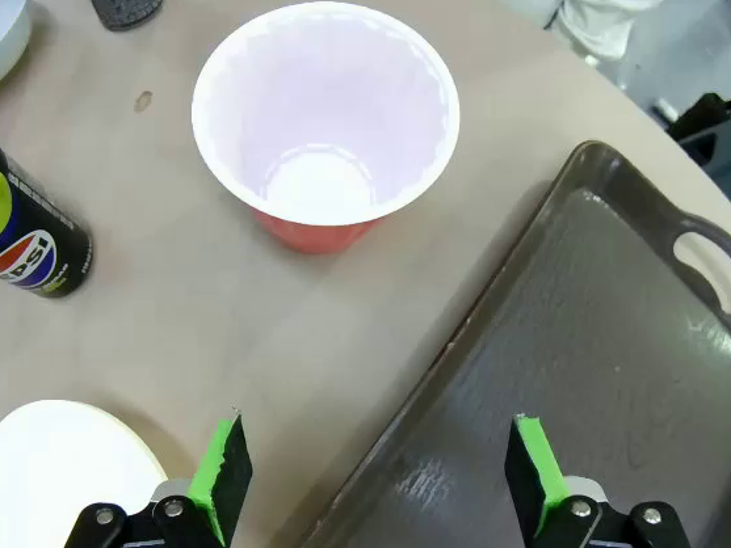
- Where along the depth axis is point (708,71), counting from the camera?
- 1.585 m
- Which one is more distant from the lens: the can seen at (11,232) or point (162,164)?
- Point (162,164)
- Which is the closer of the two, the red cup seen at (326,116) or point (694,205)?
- The red cup seen at (326,116)
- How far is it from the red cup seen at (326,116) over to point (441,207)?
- 0.086 m
